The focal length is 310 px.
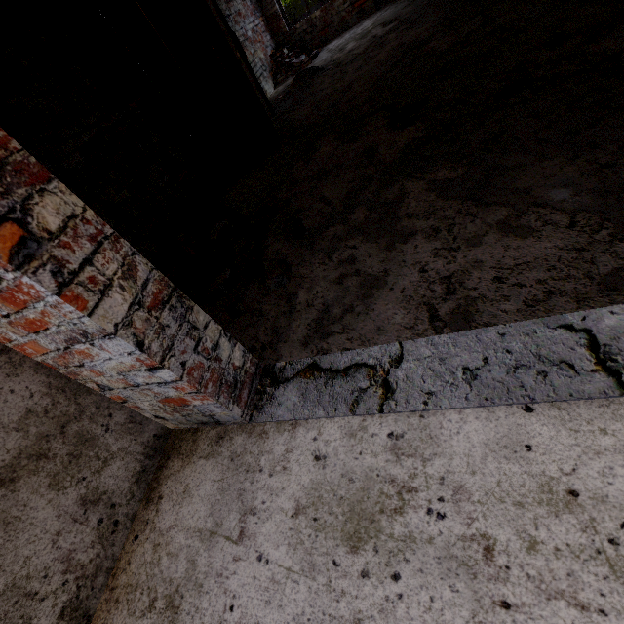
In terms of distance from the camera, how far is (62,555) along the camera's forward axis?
1.14 metres

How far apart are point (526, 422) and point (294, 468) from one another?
0.79m

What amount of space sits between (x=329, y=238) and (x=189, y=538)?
172 centimetres

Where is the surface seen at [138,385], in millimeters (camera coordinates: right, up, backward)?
(-694, -295, -1251)

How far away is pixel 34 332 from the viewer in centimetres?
103

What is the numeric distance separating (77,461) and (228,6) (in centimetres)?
869

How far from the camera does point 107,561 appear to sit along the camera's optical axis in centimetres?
126

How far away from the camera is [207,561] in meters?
1.11

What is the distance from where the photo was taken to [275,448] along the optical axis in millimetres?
1274

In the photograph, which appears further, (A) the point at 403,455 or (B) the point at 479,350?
(B) the point at 479,350

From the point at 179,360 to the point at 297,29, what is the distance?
10331 millimetres

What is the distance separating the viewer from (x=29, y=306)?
91cm

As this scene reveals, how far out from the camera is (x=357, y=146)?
112 inches

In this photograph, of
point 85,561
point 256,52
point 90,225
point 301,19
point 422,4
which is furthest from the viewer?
point 301,19

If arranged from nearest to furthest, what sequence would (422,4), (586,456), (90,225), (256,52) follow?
1. (586,456)
2. (90,225)
3. (422,4)
4. (256,52)

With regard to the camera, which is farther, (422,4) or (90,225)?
(422,4)

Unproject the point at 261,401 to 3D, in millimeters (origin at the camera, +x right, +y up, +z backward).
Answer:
(-234, -416, -1453)

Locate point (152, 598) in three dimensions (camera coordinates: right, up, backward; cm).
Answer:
(-57, -103, -112)

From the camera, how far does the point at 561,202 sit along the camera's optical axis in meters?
1.36

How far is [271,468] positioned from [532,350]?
103 cm

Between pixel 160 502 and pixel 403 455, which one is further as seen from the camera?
pixel 160 502

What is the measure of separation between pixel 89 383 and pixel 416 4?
808 centimetres

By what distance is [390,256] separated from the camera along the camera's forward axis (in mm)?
1666
